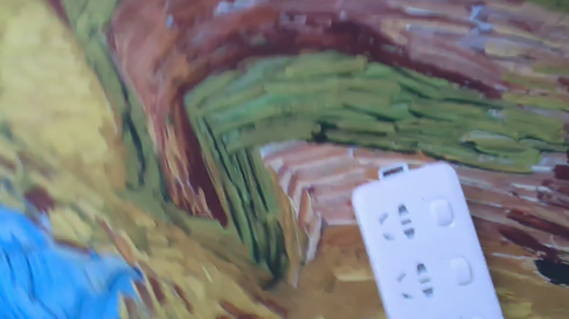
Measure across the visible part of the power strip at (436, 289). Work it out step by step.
Physical size ≈ 7.4 cm
Opposite edges: (384, 307), (488, 273)
Apparent size = √((488 − 384)² + (307 − 273)²) = 109 px
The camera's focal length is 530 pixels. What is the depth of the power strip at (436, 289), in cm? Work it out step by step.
Distance from the camera = focal length × physical size ÷ apparent size = 530 × 7.4 ÷ 109 = 36.0 cm
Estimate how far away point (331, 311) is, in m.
0.377
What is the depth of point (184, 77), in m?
0.379
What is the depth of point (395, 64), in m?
0.387
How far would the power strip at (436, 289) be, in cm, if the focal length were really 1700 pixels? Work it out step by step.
Distance from the camera = focal length × physical size ÷ apparent size = 1700 × 7.4 ÷ 109 = 115.4 cm
